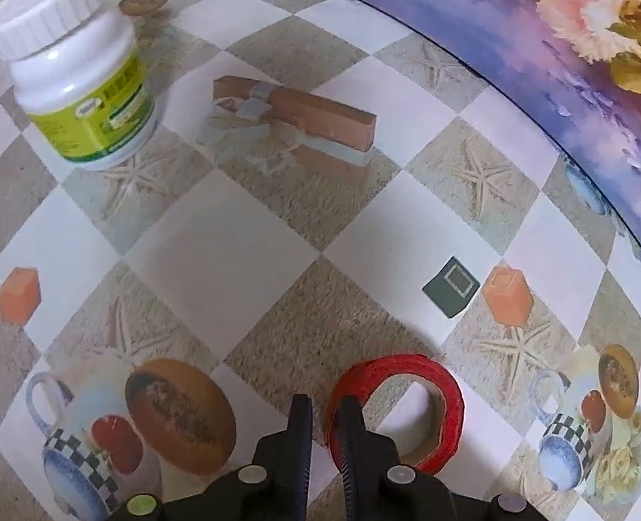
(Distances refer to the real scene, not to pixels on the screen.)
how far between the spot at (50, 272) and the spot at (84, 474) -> The distance is about 9.6 centimetres.
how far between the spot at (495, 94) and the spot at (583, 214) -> The distance is about 9.9 centimetres.
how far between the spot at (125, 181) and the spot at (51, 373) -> The distance is about 9.8 centimetres.
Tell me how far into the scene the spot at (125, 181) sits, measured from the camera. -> Depth: 15.7 centimetres.
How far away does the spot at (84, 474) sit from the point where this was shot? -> Looks like 11.2 centimetres.
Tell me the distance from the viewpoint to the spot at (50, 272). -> Roughly 13.9 centimetres from the viewpoint.
